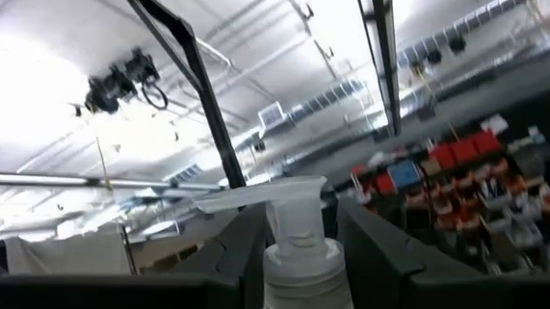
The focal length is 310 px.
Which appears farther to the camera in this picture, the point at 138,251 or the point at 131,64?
the point at 138,251

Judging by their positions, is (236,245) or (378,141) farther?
(378,141)

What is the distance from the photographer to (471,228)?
2.070 metres

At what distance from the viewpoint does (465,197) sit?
2.108 metres

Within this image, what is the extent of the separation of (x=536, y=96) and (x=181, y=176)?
529.9 centimetres

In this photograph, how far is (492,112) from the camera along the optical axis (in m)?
4.554

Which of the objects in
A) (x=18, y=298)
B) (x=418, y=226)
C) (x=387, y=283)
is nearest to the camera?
(x=18, y=298)

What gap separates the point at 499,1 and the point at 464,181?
2.882m

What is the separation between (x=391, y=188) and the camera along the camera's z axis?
234.7 centimetres

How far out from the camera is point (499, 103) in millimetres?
4548

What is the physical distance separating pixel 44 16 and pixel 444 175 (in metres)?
2.900

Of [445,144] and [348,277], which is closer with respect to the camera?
[348,277]

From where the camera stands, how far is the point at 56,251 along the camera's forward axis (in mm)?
2086

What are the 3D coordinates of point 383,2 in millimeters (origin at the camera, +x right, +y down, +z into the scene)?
(741, -1039, 2135)

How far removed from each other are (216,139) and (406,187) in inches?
71.49

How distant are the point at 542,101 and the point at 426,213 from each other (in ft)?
16.767

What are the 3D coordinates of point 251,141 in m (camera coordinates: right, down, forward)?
(-0.366, -0.195, 4.857)

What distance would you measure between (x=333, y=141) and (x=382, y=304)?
5.500m

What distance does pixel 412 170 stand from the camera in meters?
2.273

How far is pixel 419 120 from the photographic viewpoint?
16.436 feet

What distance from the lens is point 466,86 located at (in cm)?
480.2

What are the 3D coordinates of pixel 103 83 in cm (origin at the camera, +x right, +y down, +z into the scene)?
(-152.3, -63.2, 270.2)

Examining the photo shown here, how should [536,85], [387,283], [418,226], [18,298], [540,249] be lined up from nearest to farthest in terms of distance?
[18,298] → [387,283] → [418,226] → [540,249] → [536,85]
